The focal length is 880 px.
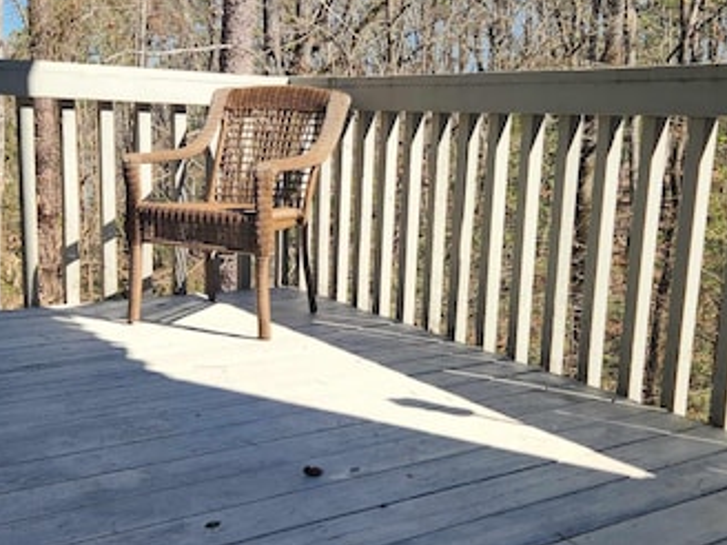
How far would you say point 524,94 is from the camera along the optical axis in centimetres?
257

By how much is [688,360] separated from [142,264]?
1893mm

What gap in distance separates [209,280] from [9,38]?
294 inches

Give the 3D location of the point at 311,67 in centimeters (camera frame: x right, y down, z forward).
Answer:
(-49, -194, 829)

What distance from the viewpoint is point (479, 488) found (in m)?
1.77

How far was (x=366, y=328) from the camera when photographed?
10.3 feet

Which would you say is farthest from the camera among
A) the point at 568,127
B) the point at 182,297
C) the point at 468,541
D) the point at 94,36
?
the point at 94,36

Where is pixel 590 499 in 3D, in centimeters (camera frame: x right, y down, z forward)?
(45, 45, 174)

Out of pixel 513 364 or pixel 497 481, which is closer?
pixel 497 481

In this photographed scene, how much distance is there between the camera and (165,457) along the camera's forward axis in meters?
1.89

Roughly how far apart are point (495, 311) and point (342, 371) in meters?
0.59

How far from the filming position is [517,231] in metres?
2.71

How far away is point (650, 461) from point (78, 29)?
8.63m

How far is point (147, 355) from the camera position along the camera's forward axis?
269 cm

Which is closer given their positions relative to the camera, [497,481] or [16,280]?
[497,481]

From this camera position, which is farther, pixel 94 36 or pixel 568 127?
pixel 94 36

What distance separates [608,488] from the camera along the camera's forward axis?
5.89 ft

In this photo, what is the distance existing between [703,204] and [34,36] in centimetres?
810

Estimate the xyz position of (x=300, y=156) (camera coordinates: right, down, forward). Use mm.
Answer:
(-216, -398, 2991)

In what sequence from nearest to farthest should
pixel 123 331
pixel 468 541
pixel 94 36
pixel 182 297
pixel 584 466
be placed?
pixel 468 541
pixel 584 466
pixel 123 331
pixel 182 297
pixel 94 36

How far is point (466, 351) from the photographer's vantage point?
9.43ft

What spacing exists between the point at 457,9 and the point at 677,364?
7.38 metres

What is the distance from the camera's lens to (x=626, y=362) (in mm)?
2403
